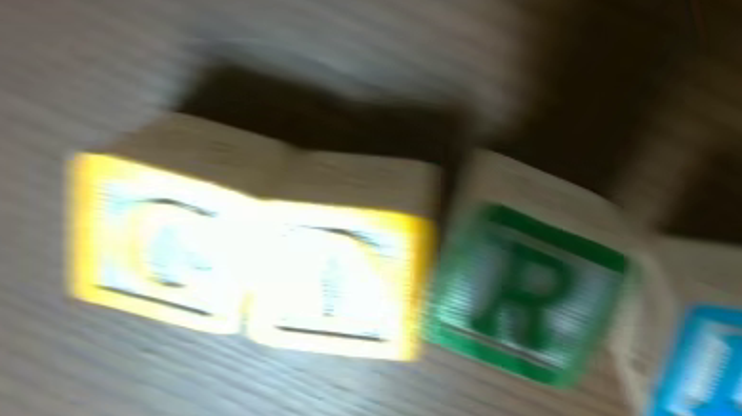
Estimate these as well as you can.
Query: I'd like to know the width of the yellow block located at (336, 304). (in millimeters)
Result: Best guess: 28 mm.
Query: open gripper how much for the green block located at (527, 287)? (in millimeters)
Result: My estimate is 32 mm.
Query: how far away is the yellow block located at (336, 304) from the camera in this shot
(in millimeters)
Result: Roughly 109 mm.
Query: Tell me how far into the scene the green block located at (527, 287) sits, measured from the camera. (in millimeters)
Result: Its depth is about 108 mm.
